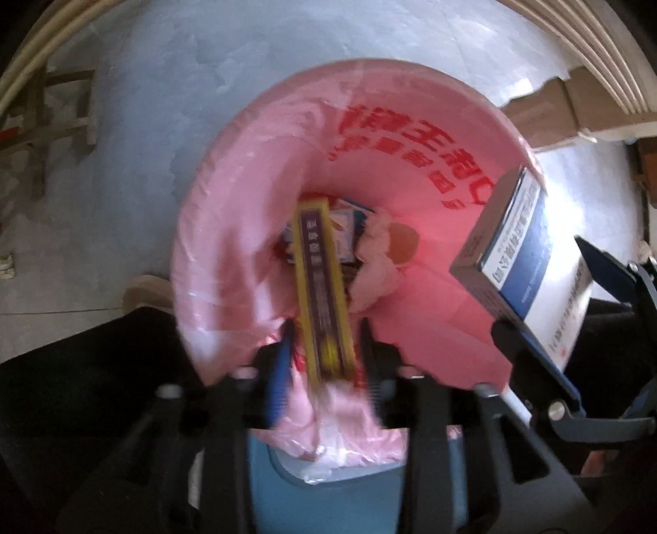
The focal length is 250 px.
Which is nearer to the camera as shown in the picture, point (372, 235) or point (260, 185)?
point (260, 185)

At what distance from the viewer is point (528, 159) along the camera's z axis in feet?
0.403

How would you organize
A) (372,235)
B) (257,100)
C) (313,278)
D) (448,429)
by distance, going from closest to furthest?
(448,429), (257,100), (313,278), (372,235)

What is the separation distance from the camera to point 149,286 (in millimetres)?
316

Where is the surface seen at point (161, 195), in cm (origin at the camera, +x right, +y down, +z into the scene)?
(-27.4, -11.6, 33.7)

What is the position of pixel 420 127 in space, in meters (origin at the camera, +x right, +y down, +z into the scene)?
(0.069, -0.104, 0.160)

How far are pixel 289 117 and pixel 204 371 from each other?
13.6cm

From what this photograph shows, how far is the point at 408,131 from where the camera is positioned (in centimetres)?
17.0

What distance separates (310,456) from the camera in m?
0.121

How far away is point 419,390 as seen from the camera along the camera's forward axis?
0.223 feet

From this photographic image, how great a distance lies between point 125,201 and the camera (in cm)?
32.5

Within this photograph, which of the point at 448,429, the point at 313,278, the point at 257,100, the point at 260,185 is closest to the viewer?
the point at 448,429

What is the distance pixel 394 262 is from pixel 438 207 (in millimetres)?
92

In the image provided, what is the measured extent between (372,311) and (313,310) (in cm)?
22.5

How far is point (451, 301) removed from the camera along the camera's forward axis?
0.247 metres

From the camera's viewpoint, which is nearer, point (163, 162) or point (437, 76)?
point (437, 76)

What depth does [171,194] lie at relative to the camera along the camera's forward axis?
1.116 ft

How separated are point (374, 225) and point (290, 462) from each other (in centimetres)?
32.8

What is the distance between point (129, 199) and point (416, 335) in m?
0.485

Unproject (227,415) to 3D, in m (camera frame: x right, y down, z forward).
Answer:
(-0.028, 0.042, 0.058)

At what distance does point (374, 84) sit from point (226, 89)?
1.137ft

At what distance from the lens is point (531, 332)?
0.239ft

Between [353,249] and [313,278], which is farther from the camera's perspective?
[353,249]
